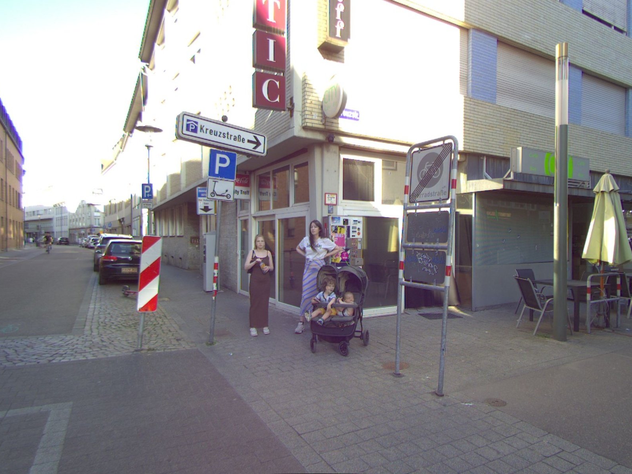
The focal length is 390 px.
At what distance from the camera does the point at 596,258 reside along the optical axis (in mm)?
6759

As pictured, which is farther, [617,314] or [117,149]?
[117,149]

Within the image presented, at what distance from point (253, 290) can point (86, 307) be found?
4.37 metres

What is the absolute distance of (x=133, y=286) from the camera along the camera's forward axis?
17.3 feet

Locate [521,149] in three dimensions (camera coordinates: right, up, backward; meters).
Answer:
(4.21, 1.72, -7.88)

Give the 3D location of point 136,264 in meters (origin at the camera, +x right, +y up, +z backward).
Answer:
(-2.43, -0.35, -5.32)

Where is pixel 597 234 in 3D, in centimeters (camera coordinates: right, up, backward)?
(487, 4, -664)

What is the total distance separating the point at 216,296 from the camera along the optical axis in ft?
32.4

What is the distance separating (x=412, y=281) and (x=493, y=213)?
516 centimetres

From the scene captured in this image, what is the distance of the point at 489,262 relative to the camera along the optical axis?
8.47m

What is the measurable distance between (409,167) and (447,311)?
170 inches

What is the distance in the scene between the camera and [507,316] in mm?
7315

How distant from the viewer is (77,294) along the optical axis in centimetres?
983

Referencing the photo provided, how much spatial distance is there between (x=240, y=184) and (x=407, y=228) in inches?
238

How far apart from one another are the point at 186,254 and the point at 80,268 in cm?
439

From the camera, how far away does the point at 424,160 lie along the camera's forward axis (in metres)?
4.33

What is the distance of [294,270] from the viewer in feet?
26.4

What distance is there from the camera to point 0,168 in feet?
133

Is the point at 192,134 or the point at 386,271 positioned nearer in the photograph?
the point at 386,271

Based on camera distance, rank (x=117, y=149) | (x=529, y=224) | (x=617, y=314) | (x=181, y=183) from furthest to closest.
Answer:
(x=117, y=149) > (x=181, y=183) > (x=529, y=224) > (x=617, y=314)

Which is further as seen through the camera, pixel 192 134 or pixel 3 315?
pixel 3 315

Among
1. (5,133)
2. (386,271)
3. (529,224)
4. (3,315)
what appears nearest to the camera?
(386,271)

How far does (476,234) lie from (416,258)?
181 inches
